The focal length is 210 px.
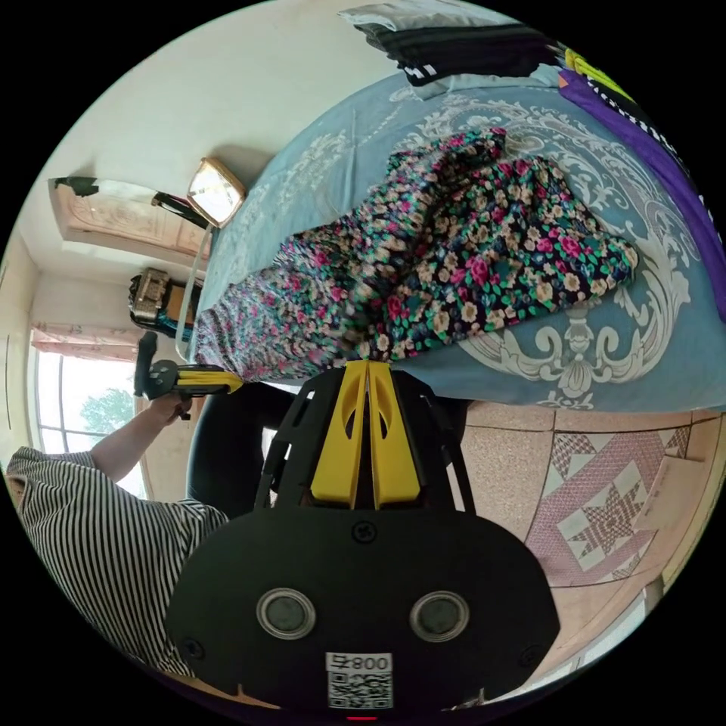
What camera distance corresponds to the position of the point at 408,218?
209 millimetres

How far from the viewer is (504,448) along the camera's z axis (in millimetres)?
768

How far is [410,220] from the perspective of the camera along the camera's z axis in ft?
0.683

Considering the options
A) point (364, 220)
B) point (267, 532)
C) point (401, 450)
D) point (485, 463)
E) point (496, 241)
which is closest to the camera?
point (267, 532)

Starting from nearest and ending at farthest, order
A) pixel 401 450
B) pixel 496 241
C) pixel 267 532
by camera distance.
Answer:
1. pixel 267 532
2. pixel 401 450
3. pixel 496 241

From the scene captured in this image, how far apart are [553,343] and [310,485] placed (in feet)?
0.682

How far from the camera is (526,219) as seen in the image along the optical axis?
0.141 meters

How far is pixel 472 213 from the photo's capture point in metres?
0.179

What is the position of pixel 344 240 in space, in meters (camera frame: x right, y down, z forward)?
(-0.037, -0.210, 0.310)

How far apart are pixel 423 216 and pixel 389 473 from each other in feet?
0.840

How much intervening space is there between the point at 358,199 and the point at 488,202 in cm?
25.1

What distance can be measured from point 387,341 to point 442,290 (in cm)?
8.4

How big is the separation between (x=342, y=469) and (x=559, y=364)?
0.658 ft

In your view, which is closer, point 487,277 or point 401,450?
point 401,450

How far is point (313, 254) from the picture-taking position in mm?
324

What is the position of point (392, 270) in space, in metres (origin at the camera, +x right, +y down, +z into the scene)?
(0.028, -0.115, 0.231)

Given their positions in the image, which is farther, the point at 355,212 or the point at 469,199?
the point at 355,212

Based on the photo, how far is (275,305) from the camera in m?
0.418

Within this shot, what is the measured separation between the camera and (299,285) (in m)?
0.366

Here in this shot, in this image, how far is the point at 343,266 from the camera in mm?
298

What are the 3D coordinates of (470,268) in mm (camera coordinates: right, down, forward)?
(101, -100, 182)

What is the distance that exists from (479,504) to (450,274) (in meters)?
1.038

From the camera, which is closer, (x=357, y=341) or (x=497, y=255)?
(x=497, y=255)
